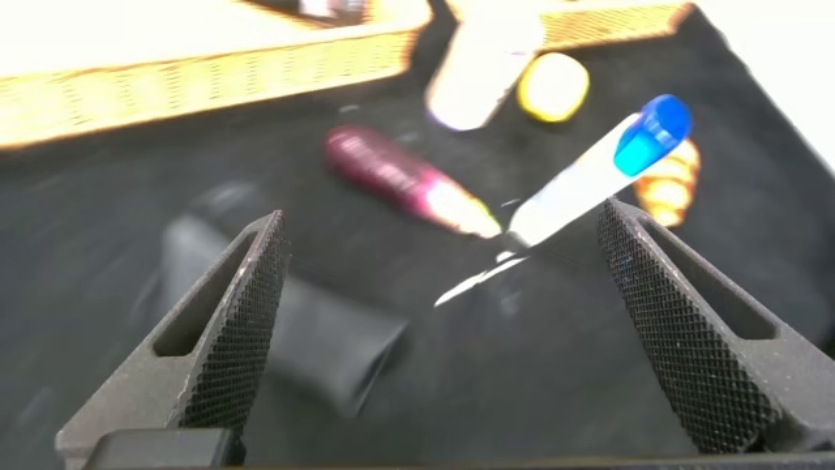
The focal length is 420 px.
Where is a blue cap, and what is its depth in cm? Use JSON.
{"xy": [659, 131], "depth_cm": 26.8}
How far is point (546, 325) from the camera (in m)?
0.38
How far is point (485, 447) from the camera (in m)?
0.31
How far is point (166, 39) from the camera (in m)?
0.36
